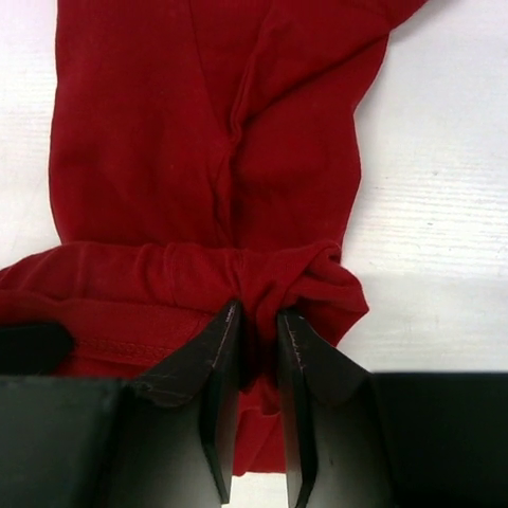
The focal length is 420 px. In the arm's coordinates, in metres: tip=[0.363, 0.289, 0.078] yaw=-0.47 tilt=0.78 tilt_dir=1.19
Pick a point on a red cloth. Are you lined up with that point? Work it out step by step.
Red cloth: pixel (204, 171)
Going straight down, the gripper lands at: (258, 310)
Error right in the image ~ -0.029 m
Error up in the image ~ 0.054 m
Image right, in the arm's axes = (cos(yaw), sin(yaw)) = (cos(-0.47), sin(-0.47)) = (0.892, -0.453)
Image up, in the arm's axes = (-sin(yaw), cos(yaw)) = (0.453, 0.892)
Move = error right * image right + error up * image up = -0.029 * (0.892, -0.453) + 0.054 * (0.453, 0.892) = (-0.001, 0.061) m
New position = tip + move = (0.363, 0.289) + (-0.001, 0.061) = (0.362, 0.350) m
Distance to move = sqrt((-0.001)**2 + 0.061**2) = 0.061 m
Lined up (within 0.02 m)? 0.061 >= 0.02, so no
